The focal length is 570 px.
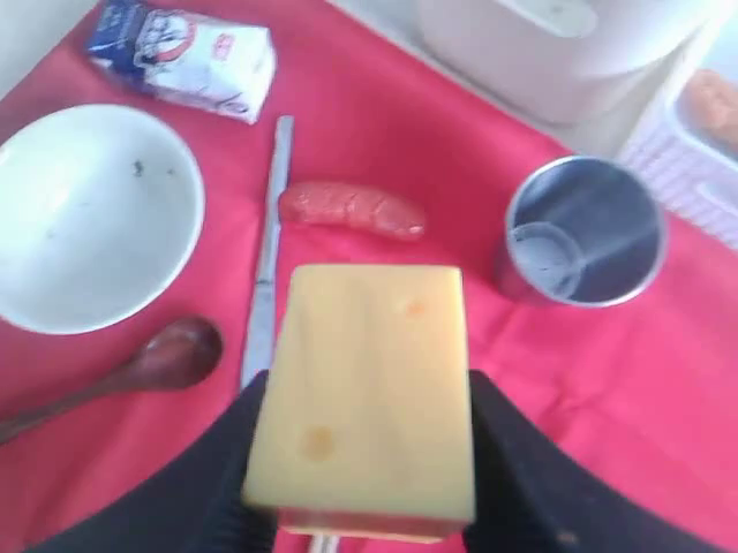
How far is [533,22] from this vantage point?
300 mm

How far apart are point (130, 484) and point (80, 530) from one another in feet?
0.979

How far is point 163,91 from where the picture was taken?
0.364 m

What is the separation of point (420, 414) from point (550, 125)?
0.331 metres

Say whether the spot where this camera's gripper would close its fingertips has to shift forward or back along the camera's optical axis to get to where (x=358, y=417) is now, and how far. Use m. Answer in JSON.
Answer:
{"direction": "back", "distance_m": 0.031}

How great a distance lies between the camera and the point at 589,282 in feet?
1.128

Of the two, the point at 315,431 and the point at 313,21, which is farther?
the point at 313,21

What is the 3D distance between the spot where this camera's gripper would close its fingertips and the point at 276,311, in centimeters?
23.9

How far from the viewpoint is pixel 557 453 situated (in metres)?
0.085

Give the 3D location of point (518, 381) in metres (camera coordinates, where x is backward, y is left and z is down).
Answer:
(-0.341, -0.091, 0.077)

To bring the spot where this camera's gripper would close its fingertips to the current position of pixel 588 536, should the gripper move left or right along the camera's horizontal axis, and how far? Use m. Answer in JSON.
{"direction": "right", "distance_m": 0.023}

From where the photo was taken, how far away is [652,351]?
0.344m

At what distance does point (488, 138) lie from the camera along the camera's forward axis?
0.373 m

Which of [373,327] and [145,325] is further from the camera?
[145,325]

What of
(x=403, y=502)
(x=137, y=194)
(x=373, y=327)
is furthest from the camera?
(x=137, y=194)

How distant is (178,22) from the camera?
0.348m

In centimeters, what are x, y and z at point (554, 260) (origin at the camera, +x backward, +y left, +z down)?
(-36.0, -11.9, 0.4)

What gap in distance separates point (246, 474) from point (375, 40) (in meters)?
0.357

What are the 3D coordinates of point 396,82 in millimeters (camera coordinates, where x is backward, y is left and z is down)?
(-383, -20, -116)

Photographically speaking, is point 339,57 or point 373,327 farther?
point 339,57

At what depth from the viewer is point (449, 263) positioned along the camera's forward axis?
359 mm

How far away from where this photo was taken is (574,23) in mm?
284

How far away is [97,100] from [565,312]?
333mm

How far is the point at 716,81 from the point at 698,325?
0.512ft

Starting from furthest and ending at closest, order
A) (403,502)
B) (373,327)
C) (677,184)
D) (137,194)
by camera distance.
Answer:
(137,194) → (677,184) → (373,327) → (403,502)

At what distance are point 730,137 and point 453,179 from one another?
172 mm

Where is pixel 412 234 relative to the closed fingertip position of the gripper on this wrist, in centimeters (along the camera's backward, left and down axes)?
(-22.7, -2.7, -4.6)
